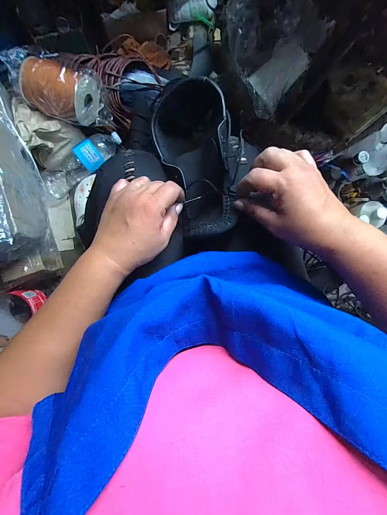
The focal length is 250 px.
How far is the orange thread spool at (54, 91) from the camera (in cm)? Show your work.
Edges: (18, 78), (100, 103)
Real span ≈ 20.2 cm
Apparent span = √((100 − 18)² + (103 − 78)²) = 86 px
Depth = focal length × real span ÷ apparent span = 250 × 20.2 ÷ 86 = 58.7 cm
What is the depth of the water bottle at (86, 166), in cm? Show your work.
Edges: (46, 191), (118, 134)
Real span ≈ 25.8 cm
Apparent span = √((118 − 46)² + (191 − 134)²) = 92 px
Depth = focal length × real span ÷ apparent span = 250 × 25.8 ÷ 92 = 70.1 cm
